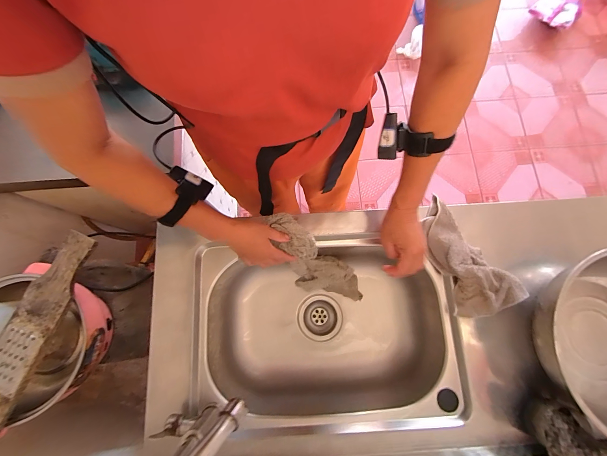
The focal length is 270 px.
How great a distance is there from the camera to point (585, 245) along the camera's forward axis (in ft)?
1.77

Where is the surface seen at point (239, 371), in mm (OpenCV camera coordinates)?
(-143, 323, 607)

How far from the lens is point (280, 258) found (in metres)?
0.54

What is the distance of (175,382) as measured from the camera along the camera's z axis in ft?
1.60

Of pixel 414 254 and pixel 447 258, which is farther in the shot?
pixel 447 258

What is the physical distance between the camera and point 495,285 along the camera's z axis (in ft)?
1.69

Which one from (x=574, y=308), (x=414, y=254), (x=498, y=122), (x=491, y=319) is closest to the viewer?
(x=414, y=254)

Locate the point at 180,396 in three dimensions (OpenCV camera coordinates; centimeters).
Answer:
(-22.2, 30.3, 48.5)

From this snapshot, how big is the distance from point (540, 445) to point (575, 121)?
6.001ft

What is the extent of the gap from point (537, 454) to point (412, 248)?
15.72 inches

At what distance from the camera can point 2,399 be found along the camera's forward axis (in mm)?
426

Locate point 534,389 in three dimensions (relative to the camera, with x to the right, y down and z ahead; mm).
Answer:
(425, 296, 495)

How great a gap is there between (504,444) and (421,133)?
55.6cm

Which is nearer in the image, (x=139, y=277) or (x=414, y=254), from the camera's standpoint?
(x=414, y=254)

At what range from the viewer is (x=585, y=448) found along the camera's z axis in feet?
1.34

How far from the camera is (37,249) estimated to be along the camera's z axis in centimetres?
72.2

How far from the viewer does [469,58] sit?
312 mm

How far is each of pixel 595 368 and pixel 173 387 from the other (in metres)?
0.78

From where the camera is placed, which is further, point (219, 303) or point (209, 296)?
point (219, 303)

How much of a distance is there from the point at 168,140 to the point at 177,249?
0.24 metres

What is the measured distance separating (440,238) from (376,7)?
450 millimetres

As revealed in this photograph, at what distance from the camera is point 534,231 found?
55.1cm

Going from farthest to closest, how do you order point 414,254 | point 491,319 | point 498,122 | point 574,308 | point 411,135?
point 498,122
point 491,319
point 574,308
point 414,254
point 411,135
